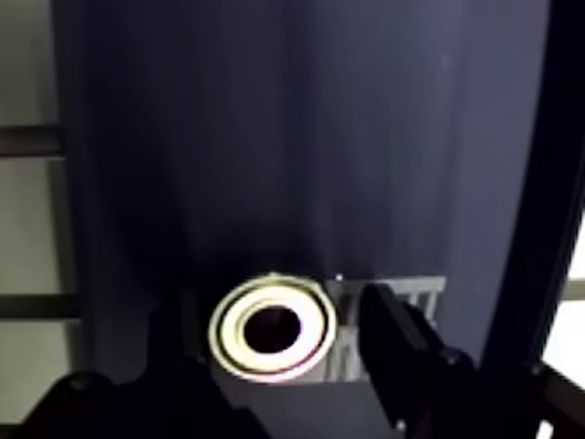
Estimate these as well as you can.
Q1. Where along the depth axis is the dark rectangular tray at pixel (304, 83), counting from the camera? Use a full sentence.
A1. In camera coordinates, the dark rectangular tray at pixel (304, 83) has a depth of 161 millimetres.

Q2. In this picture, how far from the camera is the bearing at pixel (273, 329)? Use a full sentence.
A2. The bearing at pixel (273, 329) lies at roughly 182 millimetres from the camera.

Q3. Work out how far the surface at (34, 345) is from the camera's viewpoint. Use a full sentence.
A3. Relative to the camera, the surface at (34, 345) sits at a depth of 185 millimetres.

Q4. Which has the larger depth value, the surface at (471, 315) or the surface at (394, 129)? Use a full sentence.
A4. In this photo, of the surface at (471, 315) and the surface at (394, 129), the more distant one is the surface at (471, 315).

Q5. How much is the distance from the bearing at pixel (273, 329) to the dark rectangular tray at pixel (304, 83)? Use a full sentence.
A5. The distance of the bearing at pixel (273, 329) from the dark rectangular tray at pixel (304, 83) is about 67 millimetres.

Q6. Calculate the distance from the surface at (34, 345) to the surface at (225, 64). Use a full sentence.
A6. The real-world distance between the surface at (34, 345) and the surface at (225, 64) is approximately 99 millimetres.

